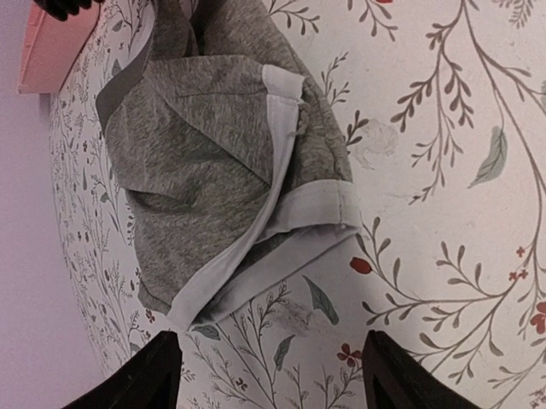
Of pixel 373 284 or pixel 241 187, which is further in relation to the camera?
pixel 241 187

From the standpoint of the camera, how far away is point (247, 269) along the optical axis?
0.575 feet

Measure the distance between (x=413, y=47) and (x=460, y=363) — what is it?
151 millimetres

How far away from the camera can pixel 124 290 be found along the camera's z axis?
293 millimetres

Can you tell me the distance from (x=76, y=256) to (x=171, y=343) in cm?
43.1

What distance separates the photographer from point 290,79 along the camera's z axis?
0.122m

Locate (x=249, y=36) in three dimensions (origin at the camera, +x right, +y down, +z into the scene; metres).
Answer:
(-0.012, -0.094, 0.147)

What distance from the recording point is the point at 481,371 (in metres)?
0.098

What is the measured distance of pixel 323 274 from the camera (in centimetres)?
14.6

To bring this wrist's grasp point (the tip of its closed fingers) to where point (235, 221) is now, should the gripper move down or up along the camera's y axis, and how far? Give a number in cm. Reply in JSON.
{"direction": "up", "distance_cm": 4.1}

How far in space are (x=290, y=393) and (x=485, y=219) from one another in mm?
161

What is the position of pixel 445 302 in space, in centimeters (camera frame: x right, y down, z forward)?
(7.9, 4.7, 11.0)

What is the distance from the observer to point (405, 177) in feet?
0.387

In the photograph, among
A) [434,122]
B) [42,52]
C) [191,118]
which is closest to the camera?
[434,122]

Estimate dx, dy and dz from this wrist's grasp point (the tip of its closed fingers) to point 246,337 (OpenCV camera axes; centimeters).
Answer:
(-1.7, 4.3, 9.1)

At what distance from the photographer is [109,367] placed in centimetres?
39.9

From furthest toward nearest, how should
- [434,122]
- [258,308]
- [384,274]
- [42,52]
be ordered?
[42,52] → [258,308] → [384,274] → [434,122]

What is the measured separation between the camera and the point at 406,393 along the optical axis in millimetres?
58

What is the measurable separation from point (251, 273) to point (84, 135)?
31.2cm

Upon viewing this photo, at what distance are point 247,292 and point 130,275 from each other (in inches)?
6.65

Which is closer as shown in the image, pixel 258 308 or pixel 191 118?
pixel 191 118

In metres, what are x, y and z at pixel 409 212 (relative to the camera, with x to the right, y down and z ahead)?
(0.061, 0.005, 0.118)

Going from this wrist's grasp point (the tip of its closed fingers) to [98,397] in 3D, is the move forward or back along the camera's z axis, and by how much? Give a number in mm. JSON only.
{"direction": "back", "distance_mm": 43}

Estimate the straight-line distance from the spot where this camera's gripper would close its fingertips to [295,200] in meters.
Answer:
0.067

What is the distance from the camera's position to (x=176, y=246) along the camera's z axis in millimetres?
175

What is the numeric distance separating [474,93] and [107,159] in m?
0.324
